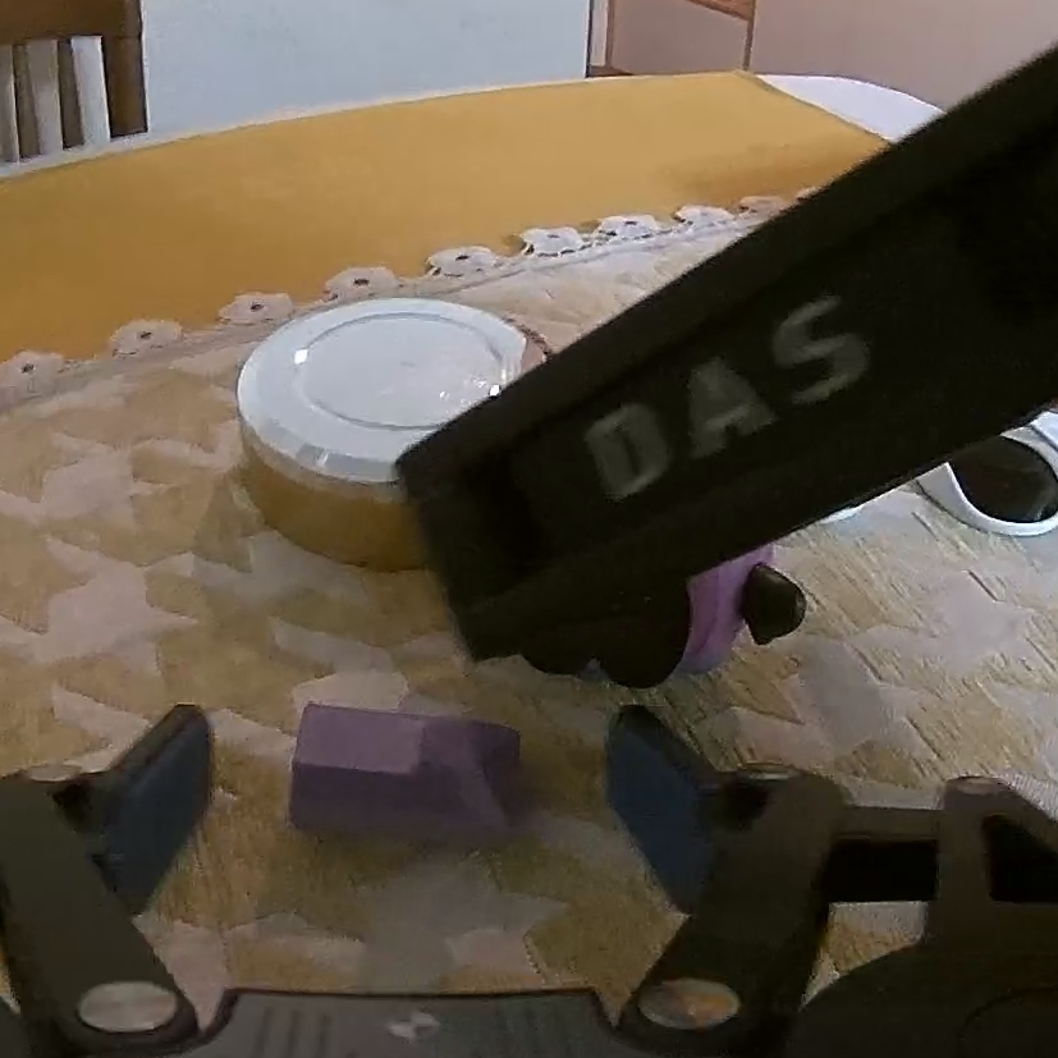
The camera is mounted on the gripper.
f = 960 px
To put a marker next to the purple block near (x=402, y=777) on the side nearest the purple spiky toy, should it go on the left or right of the purple block near (x=402, y=777) in the photo?
right
Name the side of the purple block near (x=402, y=777) where the purple spiky toy isn't, left or right.
left
Treating the picture as a map oriented with south at the top, which is further south: the purple block near (x=402, y=777) or the purple spiky toy?
the purple spiky toy
